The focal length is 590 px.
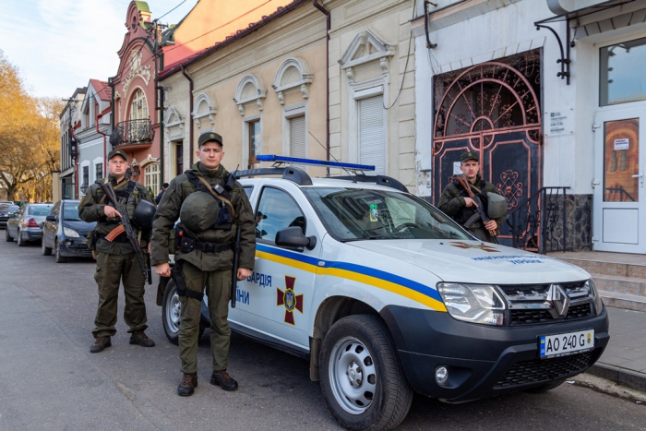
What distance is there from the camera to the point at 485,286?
354 cm

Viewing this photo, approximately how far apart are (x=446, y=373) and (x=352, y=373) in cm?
72

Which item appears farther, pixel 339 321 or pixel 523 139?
pixel 523 139

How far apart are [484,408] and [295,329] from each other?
152cm

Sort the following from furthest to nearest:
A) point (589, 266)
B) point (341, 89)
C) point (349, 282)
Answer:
point (341, 89) > point (589, 266) > point (349, 282)

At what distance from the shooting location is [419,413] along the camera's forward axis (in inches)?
167

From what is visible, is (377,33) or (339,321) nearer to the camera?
(339,321)

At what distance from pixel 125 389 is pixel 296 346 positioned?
149 centimetres

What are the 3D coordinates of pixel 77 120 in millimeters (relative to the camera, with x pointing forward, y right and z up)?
(40062, -16640, 6456)

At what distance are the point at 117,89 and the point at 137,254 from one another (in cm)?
2699

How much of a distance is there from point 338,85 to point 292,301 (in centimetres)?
1043

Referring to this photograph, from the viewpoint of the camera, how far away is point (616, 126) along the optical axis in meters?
9.04

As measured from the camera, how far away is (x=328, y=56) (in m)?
14.5

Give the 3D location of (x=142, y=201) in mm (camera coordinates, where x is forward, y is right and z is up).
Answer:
(5941, -1817, 139)

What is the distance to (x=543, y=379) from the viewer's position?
146 inches

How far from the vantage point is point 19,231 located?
19469 millimetres

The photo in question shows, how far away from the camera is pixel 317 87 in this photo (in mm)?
15031

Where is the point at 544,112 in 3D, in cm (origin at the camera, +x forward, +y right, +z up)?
(958, 359, 168)

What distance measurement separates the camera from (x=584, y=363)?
394 centimetres

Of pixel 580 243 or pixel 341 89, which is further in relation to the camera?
pixel 341 89

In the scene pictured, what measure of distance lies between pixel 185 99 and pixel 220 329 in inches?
744

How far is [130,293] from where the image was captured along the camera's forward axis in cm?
618

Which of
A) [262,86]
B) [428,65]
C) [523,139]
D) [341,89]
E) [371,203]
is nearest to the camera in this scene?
[371,203]
